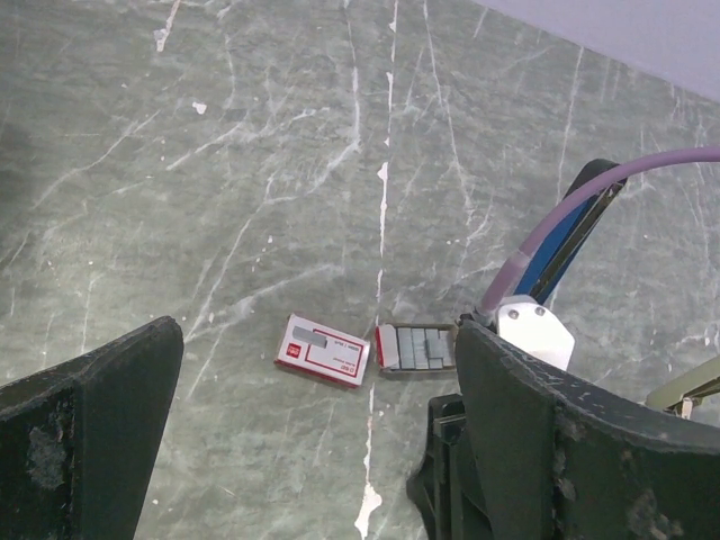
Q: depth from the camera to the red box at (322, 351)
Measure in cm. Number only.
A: 37.4
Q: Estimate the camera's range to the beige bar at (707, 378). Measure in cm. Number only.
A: 42.8
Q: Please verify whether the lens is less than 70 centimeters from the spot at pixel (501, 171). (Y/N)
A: Y.
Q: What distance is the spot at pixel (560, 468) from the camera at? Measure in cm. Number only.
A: 8.1
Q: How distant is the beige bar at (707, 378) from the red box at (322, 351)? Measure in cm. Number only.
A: 33.4
